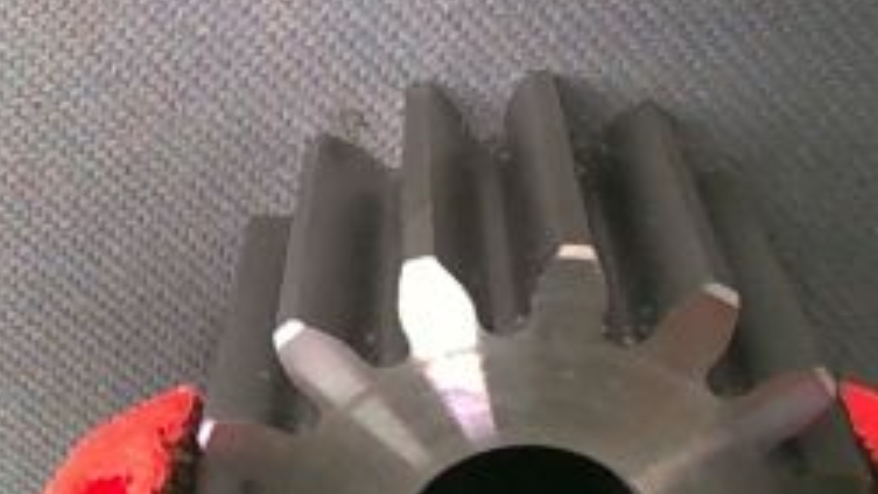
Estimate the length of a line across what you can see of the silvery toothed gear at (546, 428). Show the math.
Physical span ≈ 3.9 cm
Opposite edges: (207, 392), (864, 462)
Span in pixels = √((864 - 207)² + (462 - 392)²) = 661 px
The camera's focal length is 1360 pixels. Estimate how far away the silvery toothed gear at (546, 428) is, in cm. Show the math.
Depth = focal length × physical span / span in pixels = 1360 × 3.9 / 661 = 8.0 cm
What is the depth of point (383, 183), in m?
0.094
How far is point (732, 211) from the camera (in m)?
0.091
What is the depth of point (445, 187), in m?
0.084
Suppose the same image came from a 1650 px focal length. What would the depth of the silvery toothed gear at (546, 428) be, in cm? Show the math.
Depth = focal length × physical span / span in pixels = 1650 × 3.9 / 661 = 9.7 cm
